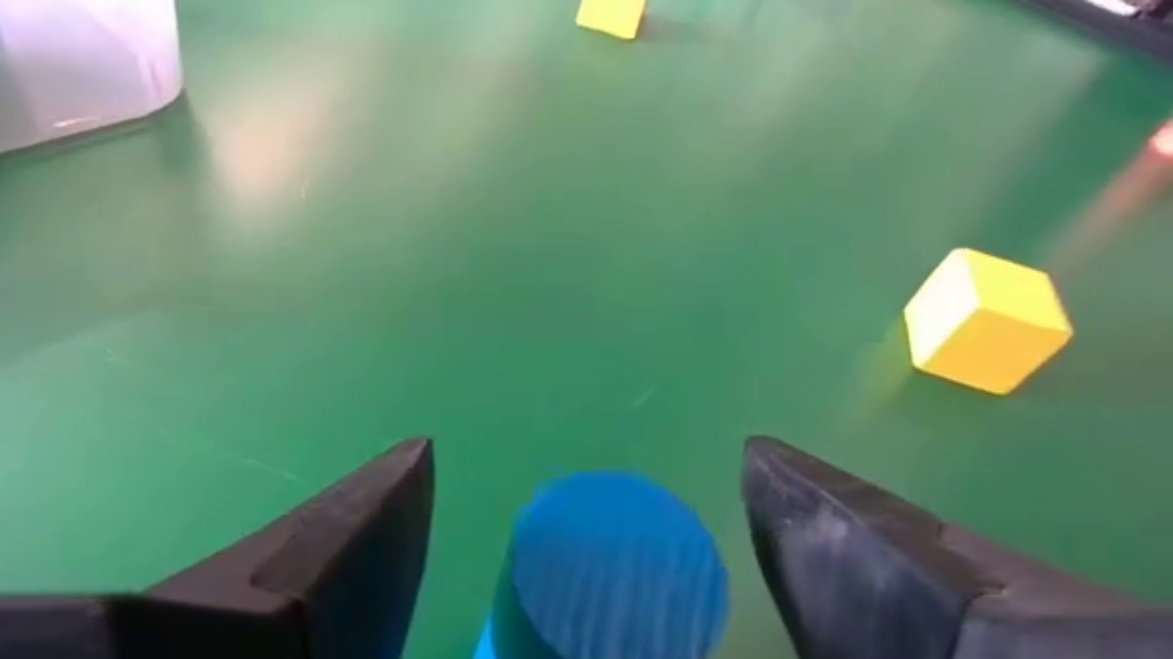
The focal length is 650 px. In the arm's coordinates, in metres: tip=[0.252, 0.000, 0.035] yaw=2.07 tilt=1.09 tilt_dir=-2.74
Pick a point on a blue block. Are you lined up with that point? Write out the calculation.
Blue block: at (605, 589)
Spot straight below the gripper: (543, 581)
Offset right in the picture ≈ -0.005 m, after correcting for the viewing angle (in raw pixels, the point is right of the landing spot)
Offset up in the picture ≈ -0.028 m
Picture right, in the arm's axes = (cos(yaw), sin(yaw)) = (cos(2.07), sin(2.07)) = (-0.479, 0.878)
Picture up, in the arm's axes = (-sin(yaw), cos(yaw)) = (-0.878, -0.479)
Move = offset right × picture right + offset up × picture up = -0.005 × (-0.479, 0.878) + (-0.028) × (-0.878, -0.479) = (0.027, 0.009) m
Goal = tip + move = (0.252, 0.000) + (0.027, 0.009) = (0.279, 0.009) m
Distance to move = √(0.027² + 0.009²) = 0.028 m
Lined up (within 0.02 m)? 0.028 ≥ 0.02, so no
